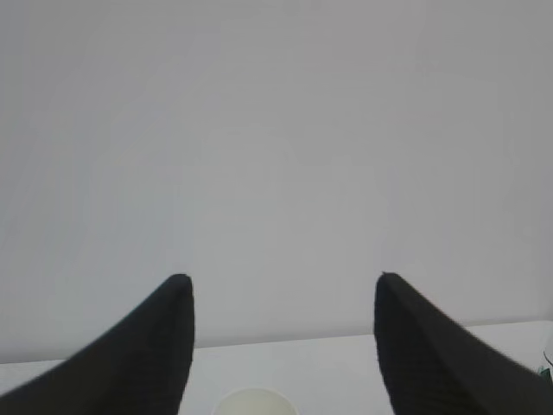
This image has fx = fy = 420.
measured depth of the spot at (341, 284) - 69.6 cm.
the spot at (331, 138) z-depth - 59.5 cm.
d_depth(the spot at (493, 199), the spot at (269, 64)) - 14.0 cm.
distance camera to the spot at (412, 202) - 65.8 cm.
